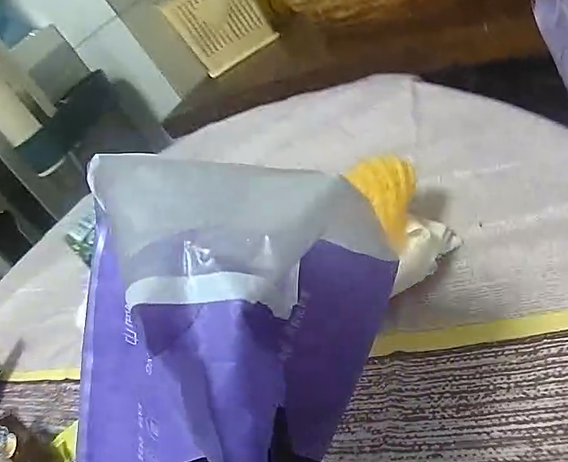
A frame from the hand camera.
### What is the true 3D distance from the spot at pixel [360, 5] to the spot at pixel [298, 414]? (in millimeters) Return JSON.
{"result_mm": 524}

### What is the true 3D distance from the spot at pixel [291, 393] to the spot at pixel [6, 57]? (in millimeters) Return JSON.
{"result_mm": 737}

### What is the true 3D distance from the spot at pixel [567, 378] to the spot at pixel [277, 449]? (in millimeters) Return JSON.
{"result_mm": 134}

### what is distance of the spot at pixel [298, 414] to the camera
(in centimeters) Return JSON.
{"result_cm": 11.4}

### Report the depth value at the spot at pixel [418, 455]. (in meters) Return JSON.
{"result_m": 0.176}

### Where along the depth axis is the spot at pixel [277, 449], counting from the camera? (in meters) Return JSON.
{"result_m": 0.095}

